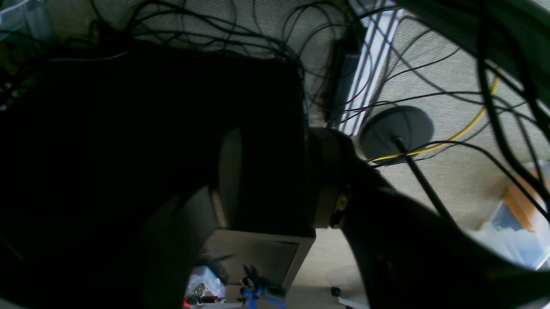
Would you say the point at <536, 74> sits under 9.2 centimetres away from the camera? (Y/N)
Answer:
N
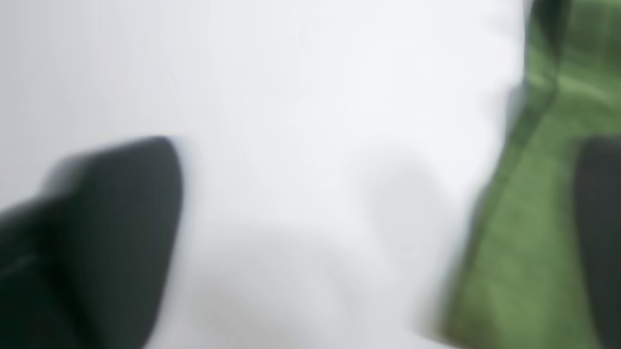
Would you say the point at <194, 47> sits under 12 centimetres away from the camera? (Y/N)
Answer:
N
